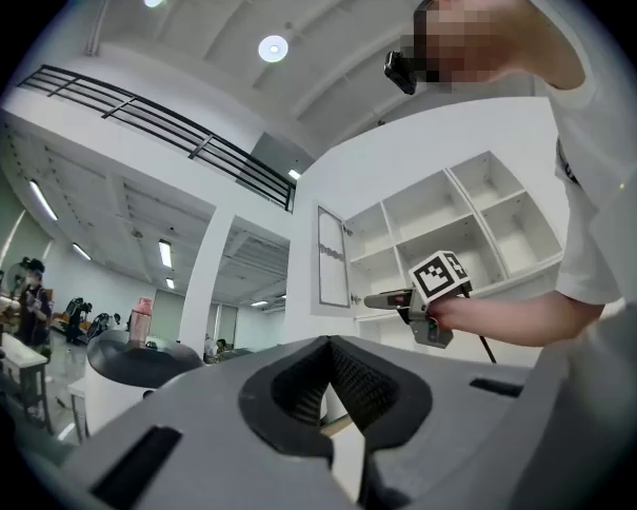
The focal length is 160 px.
3D dist the door at (332, 258) to the spot at pixel (322, 268): 0.10 metres.
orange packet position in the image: Orange packet not visible.
the spot at pixel (270, 273) distance from viewpoint: 3.60 metres.
